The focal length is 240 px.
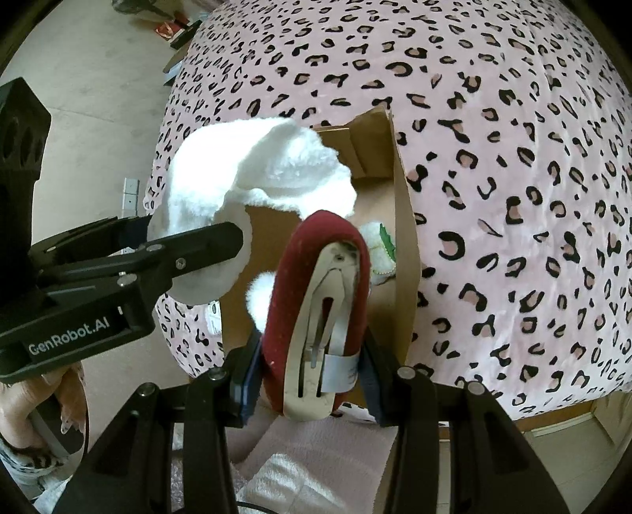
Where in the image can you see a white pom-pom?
(259, 297)

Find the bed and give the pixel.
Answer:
[224,72]

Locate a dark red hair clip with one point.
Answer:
(320, 312)

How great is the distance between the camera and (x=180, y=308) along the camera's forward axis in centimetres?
50.5
